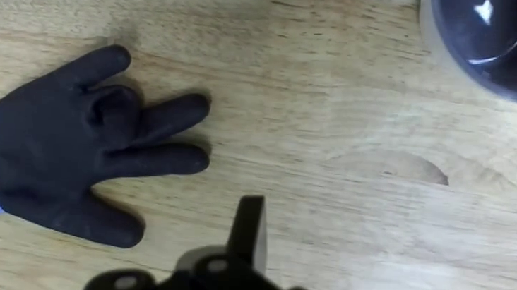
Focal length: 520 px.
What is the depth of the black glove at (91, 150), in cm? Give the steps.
True size ≈ 10.9 cm
Edge pixels: (45, 227), (129, 88)
Apparent size = sqrt((129 - 45)^2 + (227 - 88)^2) = 162 px
Depth = focal length * true size / apparent size = 520 * 10.9 / 162 = 35.0 cm
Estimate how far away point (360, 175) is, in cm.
32.4
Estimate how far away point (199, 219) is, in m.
0.344
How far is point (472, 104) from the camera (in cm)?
30.7
